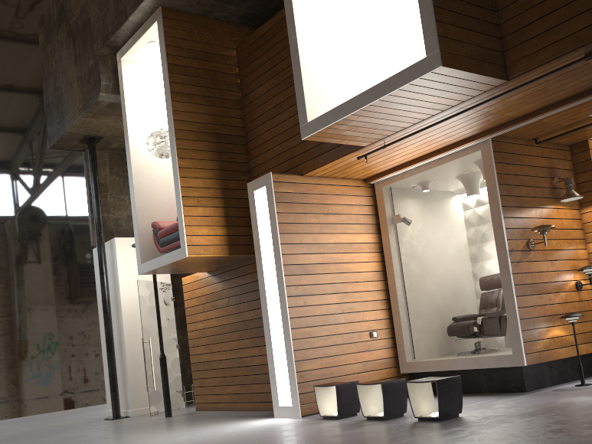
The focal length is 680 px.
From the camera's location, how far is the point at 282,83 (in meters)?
9.31

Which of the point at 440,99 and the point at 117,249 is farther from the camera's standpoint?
the point at 117,249

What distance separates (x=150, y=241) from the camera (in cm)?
1036

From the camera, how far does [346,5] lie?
807 centimetres

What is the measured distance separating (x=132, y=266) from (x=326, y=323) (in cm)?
504

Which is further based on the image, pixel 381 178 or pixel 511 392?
pixel 381 178

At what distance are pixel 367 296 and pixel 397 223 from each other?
3.71 feet

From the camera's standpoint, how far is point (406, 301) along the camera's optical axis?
30.5 ft

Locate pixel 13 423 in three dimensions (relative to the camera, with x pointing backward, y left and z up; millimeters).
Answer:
(-13989, 5905, -4213)

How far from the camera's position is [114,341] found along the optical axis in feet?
40.5

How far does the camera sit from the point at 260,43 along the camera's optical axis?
975 cm

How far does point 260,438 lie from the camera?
6.69 metres

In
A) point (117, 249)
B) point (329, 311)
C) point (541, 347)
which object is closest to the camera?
point (541, 347)

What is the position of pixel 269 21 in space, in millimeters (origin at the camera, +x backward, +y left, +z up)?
(-9561, 356, 2742)

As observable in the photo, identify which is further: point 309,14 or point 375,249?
point 375,249

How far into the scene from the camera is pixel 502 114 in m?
7.39

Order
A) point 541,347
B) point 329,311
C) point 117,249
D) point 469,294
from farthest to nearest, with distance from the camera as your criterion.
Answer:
point 117,249 > point 469,294 > point 329,311 > point 541,347

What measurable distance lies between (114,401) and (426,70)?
8.46 meters

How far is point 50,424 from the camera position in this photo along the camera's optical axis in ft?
40.7

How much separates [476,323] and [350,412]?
2.43 meters

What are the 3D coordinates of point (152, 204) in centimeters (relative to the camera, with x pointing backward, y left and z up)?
(-1053, 220, 27)

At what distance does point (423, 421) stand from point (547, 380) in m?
2.48

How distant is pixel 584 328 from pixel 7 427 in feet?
35.1
